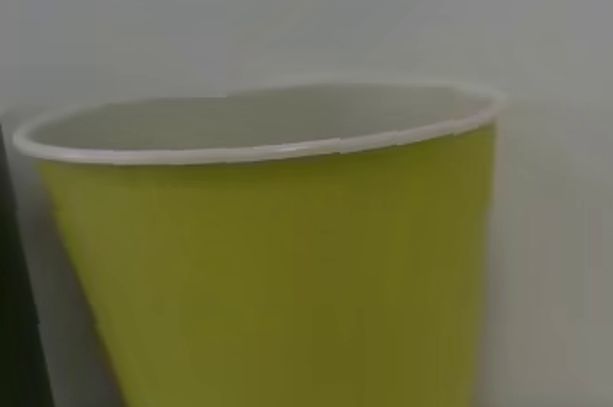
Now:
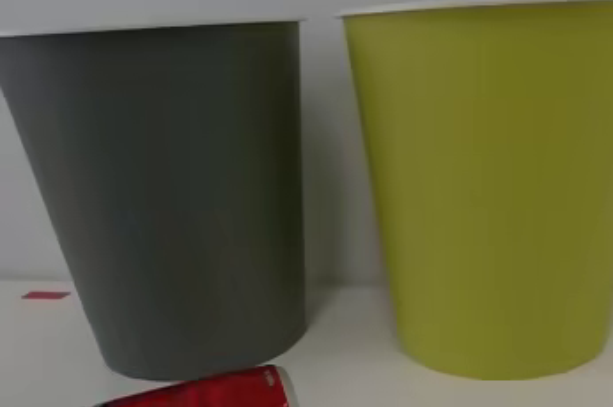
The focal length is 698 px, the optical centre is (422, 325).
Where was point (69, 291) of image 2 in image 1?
out of view
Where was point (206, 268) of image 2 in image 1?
out of view
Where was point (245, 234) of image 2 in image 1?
out of view
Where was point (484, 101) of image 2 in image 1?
[232, 291]
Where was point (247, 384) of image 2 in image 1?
out of view
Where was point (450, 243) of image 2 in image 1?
out of view
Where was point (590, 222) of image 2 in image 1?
out of view
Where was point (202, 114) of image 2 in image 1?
out of view
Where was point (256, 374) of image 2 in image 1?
out of view
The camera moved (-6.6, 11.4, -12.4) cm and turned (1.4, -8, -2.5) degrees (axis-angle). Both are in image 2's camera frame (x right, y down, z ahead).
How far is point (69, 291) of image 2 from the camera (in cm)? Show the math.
Same point in image 1: out of view, so can't triangulate
Estimated depth: about 66.9 cm
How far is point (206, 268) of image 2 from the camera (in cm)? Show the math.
Same point in image 1: out of view, so can't triangulate
Estimated depth: about 45.5 cm
